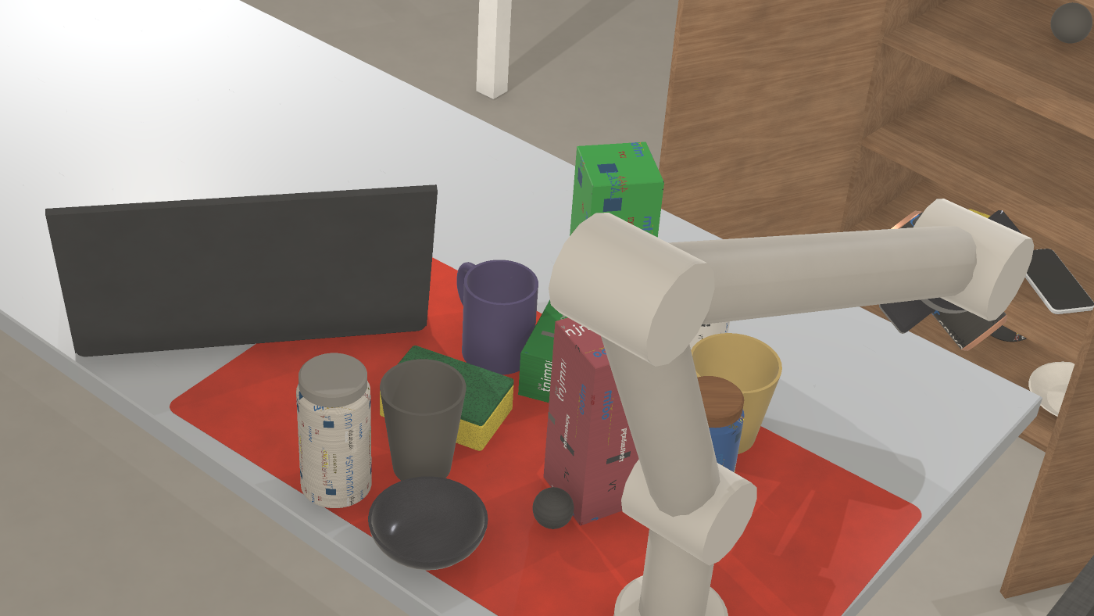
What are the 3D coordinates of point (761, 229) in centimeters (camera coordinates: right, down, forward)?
(33.5, -12.3, 259.6)

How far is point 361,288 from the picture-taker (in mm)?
1644

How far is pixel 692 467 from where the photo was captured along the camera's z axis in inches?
47.96

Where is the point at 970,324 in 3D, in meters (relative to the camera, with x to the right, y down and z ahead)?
(0.393, 0.015, 1.545)

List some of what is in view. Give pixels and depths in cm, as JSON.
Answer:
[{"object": "cup", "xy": [422, 433], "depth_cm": 148.9}, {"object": "laptop", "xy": [244, 269], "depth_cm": 158.9}]

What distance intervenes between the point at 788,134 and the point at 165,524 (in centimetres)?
107.5

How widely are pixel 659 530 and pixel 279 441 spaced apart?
446 millimetres

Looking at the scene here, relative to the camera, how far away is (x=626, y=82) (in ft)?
11.11

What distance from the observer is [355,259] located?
160.5 centimetres

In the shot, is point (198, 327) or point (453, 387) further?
point (198, 327)

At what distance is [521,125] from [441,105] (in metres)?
1.17

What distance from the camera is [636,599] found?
1402 millimetres

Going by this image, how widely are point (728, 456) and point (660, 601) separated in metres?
0.20

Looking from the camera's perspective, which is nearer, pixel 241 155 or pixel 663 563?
pixel 663 563

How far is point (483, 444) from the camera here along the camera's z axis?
1.58 m

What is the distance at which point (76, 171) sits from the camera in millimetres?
1914

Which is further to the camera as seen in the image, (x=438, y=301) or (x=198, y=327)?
(x=438, y=301)

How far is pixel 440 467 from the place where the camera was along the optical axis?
153.3 centimetres
